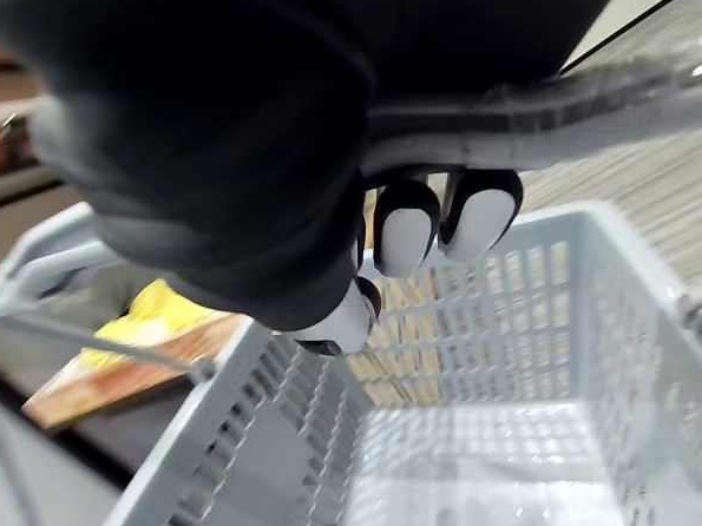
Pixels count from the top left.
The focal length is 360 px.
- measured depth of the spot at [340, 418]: 37 cm
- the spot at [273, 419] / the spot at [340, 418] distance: 10 cm
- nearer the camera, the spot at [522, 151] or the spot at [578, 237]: the spot at [522, 151]
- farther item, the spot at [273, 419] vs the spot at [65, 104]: the spot at [273, 419]
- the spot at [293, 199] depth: 6 cm
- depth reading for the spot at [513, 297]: 30 cm
